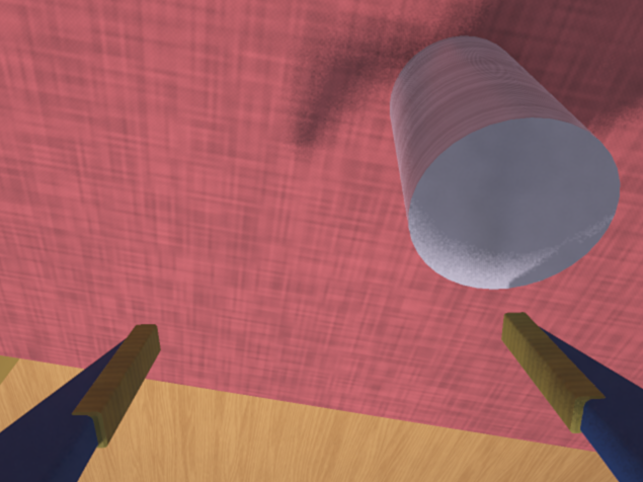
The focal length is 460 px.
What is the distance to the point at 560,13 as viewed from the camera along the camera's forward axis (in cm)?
15.6

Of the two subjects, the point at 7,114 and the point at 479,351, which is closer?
the point at 7,114

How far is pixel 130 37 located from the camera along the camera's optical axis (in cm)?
16.9

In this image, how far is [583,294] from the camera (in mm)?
227

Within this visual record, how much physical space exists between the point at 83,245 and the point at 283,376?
0.133m

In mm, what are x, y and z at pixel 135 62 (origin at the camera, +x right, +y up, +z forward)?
(-71, 68, 174)

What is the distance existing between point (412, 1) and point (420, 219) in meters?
0.086

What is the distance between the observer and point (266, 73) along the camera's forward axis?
0.174 meters

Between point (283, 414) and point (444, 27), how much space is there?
1.649 meters

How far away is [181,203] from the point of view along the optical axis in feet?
0.689

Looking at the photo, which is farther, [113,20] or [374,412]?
[374,412]

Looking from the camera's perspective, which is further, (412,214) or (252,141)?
(252,141)

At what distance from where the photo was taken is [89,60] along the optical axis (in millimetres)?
174

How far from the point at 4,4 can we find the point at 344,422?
166.9 centimetres

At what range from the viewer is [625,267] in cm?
21.6

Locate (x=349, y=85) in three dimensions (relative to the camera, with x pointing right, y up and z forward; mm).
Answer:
(11, 59, 174)

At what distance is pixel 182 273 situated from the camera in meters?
0.235
